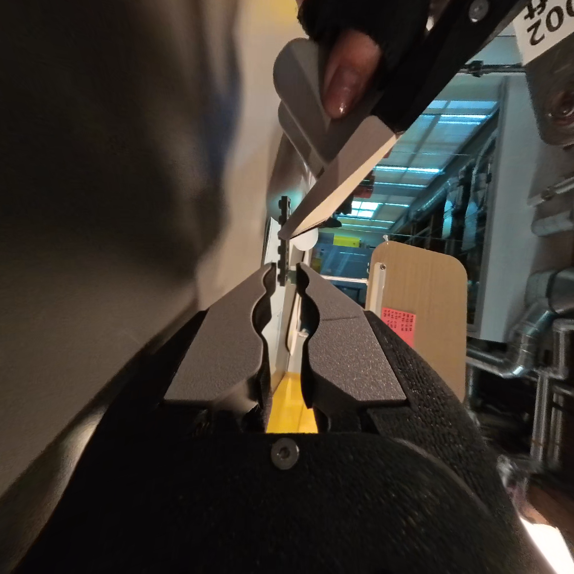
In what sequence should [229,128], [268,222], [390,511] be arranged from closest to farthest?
[390,511] < [229,128] < [268,222]

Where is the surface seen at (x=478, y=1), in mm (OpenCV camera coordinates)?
(58, -87, 73)

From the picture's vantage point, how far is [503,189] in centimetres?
262.0

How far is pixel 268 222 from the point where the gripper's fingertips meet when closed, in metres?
0.071

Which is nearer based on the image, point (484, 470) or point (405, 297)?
point (484, 470)

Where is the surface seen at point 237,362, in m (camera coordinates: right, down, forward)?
(-0.015, 0.023, 0.075)

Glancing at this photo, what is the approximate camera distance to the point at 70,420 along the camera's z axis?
2.47 inches

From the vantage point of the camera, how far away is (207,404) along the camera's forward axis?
0.063 metres

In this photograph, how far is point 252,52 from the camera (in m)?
0.133

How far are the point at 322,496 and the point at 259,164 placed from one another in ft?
0.590

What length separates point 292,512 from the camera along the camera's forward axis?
0.139 feet

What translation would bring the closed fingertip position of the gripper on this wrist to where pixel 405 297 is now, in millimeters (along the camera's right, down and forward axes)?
(258, 37, 369)

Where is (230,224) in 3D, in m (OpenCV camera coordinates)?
(-0.033, -0.036, 0.138)

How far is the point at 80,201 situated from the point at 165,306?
0.150ft

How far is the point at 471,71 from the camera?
0.779 m

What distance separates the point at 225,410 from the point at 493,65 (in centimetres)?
122.3

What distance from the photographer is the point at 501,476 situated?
230.4 centimetres

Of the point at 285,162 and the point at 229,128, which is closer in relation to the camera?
the point at 229,128

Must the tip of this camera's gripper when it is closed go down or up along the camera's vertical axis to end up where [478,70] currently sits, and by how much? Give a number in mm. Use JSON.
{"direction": "up", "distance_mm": 677}

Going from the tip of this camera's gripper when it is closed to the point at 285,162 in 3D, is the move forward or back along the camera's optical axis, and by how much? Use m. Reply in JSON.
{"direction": "forward", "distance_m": 0.083}

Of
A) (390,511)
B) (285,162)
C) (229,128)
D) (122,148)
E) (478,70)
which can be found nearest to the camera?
(390,511)

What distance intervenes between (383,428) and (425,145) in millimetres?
5758

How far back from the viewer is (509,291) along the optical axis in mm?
2541

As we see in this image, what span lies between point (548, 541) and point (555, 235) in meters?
3.191

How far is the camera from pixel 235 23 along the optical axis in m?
0.112

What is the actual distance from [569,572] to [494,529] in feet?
2.682

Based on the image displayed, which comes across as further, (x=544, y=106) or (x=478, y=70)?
(x=478, y=70)
